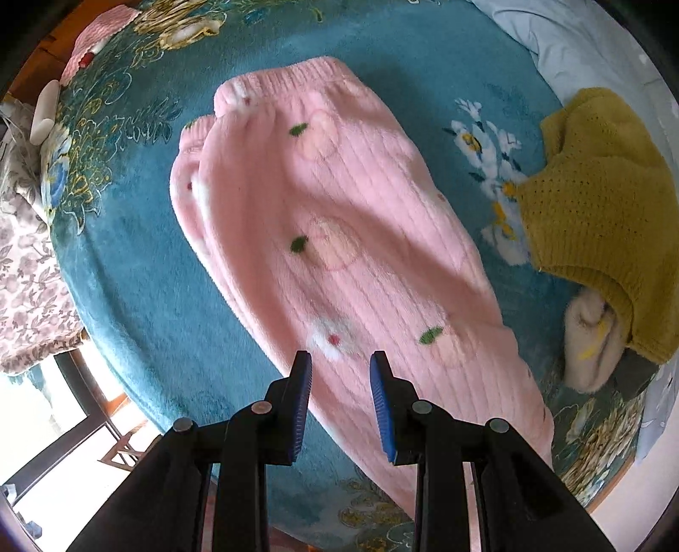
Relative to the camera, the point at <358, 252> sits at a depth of 0.173m.
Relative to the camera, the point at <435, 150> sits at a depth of 0.208m.
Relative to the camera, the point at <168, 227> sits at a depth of 0.202m.
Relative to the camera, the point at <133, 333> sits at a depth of 0.206m.
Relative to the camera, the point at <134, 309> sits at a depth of 0.205m.
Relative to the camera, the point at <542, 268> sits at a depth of 0.199m.
